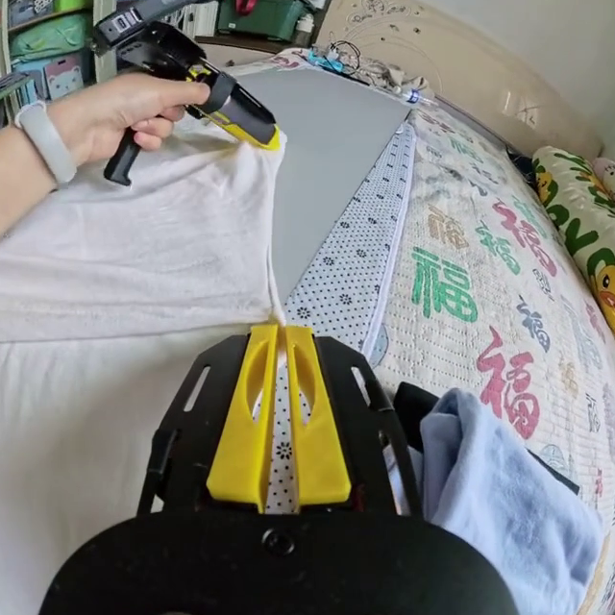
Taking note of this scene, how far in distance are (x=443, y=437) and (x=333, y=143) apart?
22.14 inches

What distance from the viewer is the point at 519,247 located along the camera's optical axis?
0.575 metres

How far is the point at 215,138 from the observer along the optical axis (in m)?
0.399

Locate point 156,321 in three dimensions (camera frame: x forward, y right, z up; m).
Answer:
(0.208, -0.128, -0.010)

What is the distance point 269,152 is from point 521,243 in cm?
66.4

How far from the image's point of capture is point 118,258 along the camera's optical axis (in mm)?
230

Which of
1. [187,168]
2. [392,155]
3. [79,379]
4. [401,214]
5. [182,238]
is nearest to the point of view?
[79,379]

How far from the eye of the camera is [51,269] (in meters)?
0.199

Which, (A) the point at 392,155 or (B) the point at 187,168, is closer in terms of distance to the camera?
(B) the point at 187,168

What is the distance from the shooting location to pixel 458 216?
0.526 m

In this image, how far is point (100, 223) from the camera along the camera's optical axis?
245 mm

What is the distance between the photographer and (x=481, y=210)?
23.49 inches

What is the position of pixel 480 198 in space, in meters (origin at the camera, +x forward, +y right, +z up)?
(0.647, 0.483, 0.307)

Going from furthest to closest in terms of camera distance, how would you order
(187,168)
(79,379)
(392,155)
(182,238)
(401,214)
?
1. (392,155)
2. (401,214)
3. (187,168)
4. (182,238)
5. (79,379)

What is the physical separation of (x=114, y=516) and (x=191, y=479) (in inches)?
6.23

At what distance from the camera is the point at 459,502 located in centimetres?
13.4

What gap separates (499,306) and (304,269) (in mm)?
345

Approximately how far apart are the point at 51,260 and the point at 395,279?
41.0 centimetres

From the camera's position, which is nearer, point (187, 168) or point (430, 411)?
point (430, 411)

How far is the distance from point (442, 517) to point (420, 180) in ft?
2.062

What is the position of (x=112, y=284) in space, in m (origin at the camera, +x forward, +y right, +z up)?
(0.214, -0.180, 0.025)

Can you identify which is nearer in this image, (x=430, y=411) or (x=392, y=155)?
(x=430, y=411)

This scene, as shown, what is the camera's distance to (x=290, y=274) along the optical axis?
291mm
